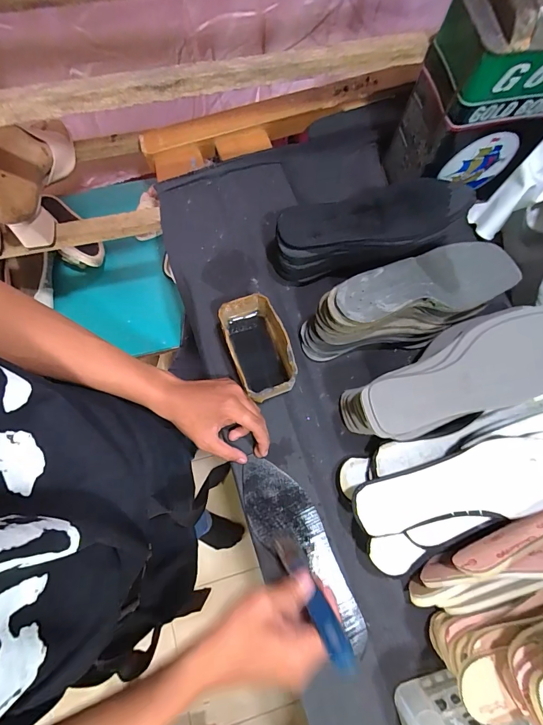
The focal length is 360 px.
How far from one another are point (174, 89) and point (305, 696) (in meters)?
0.70

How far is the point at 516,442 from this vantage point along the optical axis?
41.3 centimetres

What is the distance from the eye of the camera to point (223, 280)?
0.55 metres

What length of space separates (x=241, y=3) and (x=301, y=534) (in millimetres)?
952

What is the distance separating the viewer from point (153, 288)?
0.82 meters

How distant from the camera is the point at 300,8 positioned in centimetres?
74.9

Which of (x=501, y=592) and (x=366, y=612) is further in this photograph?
(x=366, y=612)

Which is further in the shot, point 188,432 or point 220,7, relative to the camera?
point 220,7

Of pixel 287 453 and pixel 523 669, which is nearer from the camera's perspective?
pixel 523 669

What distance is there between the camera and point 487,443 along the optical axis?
1.356 feet

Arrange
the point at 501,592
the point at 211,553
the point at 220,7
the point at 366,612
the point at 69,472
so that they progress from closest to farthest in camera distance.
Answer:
the point at 69,472
the point at 501,592
the point at 366,612
the point at 220,7
the point at 211,553

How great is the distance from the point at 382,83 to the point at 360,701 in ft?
2.85

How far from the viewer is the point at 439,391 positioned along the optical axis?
1.310ft

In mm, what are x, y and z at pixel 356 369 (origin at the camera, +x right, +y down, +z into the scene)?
(121, 10, 515)

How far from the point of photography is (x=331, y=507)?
0.47 metres

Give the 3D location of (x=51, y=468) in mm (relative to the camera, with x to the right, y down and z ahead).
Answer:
(-165, 79, 271)

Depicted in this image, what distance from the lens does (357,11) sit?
0.76 metres

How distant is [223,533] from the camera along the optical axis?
1.21 meters

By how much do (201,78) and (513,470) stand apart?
561 millimetres

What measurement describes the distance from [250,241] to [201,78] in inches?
8.25

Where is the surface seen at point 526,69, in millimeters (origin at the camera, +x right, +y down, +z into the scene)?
(253, -290, 359)

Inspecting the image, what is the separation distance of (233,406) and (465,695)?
35.4 cm

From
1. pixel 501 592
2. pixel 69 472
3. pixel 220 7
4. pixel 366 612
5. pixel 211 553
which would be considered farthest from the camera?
pixel 211 553
